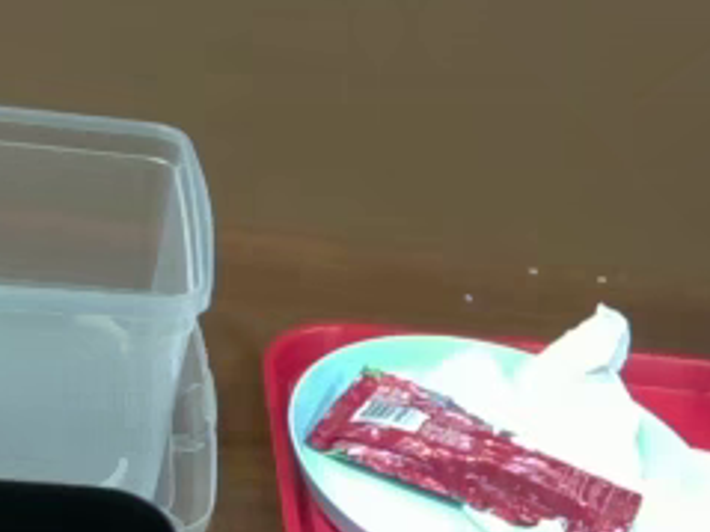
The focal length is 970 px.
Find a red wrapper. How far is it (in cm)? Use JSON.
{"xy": [393, 426], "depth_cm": 41.3}
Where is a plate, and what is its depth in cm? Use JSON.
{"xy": [402, 527], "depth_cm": 38.3}
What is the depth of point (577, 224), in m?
0.647
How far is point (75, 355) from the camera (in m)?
0.319
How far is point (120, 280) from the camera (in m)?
0.494
